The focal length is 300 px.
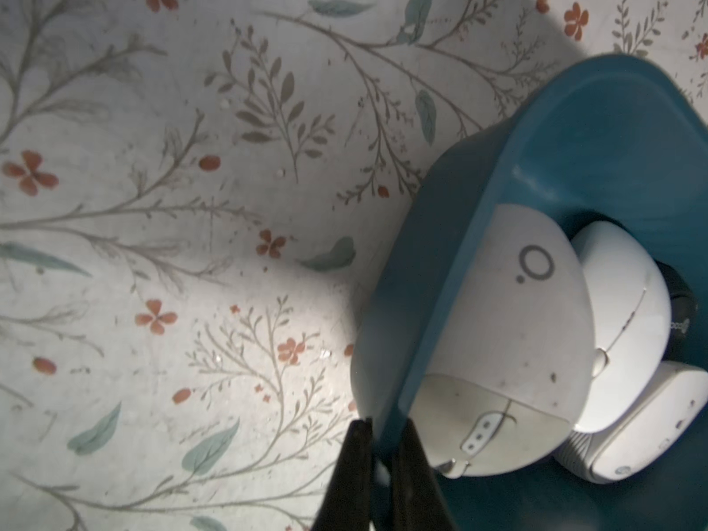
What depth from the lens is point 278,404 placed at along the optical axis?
15.3 cm

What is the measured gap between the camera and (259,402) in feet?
0.493

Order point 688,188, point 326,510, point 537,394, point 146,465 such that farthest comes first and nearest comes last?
1. point 146,465
2. point 688,188
3. point 537,394
4. point 326,510

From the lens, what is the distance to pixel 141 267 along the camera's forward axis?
12.8 cm

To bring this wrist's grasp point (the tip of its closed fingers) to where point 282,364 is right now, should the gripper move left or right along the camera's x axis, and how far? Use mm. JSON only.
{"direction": "left", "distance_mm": 42}

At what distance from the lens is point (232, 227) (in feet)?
0.436

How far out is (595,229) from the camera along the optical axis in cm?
14.0

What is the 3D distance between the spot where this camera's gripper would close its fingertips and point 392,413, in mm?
25

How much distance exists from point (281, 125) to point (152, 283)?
0.082 m

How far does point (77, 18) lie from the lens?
110 mm

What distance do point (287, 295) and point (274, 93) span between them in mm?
82

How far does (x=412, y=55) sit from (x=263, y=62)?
6.6 cm

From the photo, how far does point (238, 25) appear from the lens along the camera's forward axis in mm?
120

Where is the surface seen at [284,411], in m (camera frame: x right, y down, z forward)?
(-0.034, 0.069, 0.154)

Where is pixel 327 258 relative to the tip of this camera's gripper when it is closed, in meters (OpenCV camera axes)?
(-0.020, -0.053, 0.050)

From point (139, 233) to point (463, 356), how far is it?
129 millimetres

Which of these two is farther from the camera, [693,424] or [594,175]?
[693,424]

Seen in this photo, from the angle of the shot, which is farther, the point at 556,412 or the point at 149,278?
the point at 149,278

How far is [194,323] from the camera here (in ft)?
0.449

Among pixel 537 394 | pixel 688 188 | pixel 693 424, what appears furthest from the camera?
pixel 693 424

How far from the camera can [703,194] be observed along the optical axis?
0.113m

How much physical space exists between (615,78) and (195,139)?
14.4 cm

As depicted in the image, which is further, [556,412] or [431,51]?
[431,51]

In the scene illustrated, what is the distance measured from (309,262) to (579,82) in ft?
0.374

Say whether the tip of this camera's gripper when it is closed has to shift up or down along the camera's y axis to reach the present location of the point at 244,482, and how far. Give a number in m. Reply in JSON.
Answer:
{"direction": "down", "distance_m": 0.053}

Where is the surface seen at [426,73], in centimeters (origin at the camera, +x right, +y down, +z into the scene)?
(3.5, -8.5, 13.8)

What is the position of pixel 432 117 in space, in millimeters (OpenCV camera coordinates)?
(39, -68, 143)
